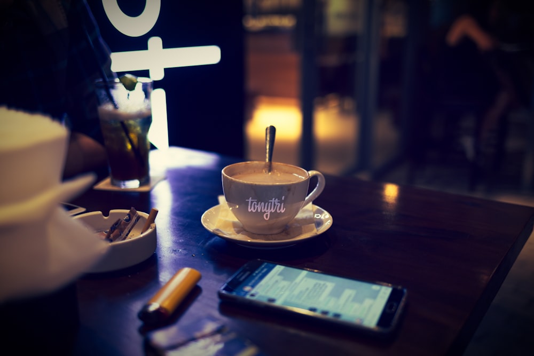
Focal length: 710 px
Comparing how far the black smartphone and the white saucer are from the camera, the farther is the white saucer.
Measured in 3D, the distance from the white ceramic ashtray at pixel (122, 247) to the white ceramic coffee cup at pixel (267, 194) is fifteen centimetres.
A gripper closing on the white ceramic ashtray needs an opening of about eight centimetres.
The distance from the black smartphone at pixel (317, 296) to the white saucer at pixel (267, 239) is twelve centimetres.
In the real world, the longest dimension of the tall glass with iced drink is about fourteen centimetres.
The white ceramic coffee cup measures ten centimetres across.
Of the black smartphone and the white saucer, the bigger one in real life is the black smartphone.
